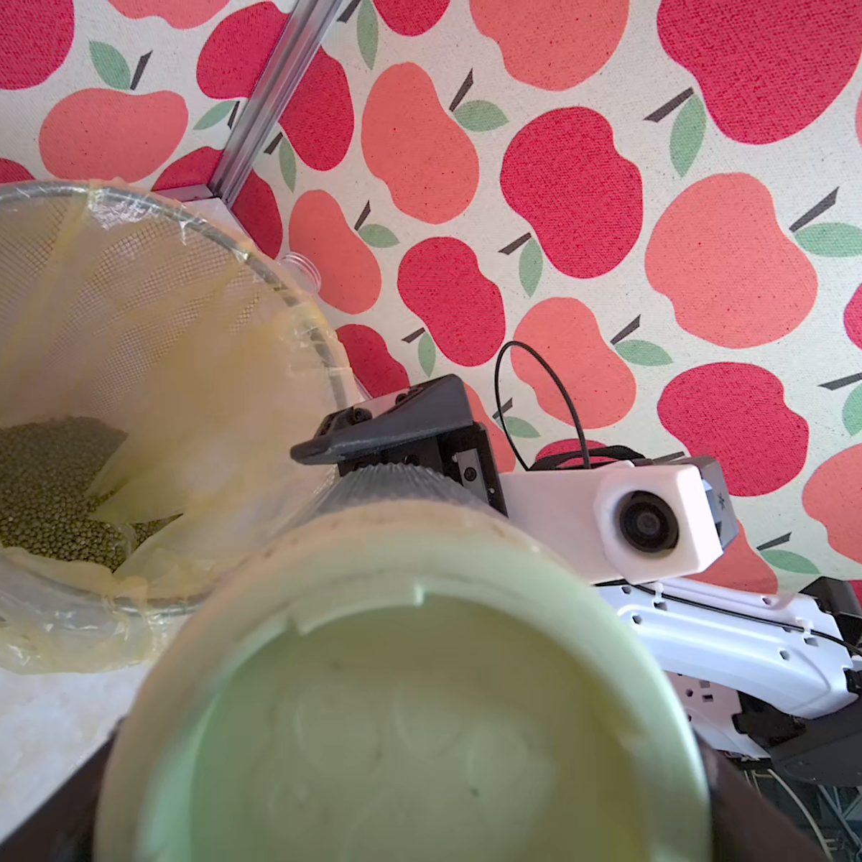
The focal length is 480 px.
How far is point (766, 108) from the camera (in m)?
0.469
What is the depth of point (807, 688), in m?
0.294
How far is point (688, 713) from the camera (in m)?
0.323
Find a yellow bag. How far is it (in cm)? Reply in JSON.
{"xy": [50, 300], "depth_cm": 30.5}
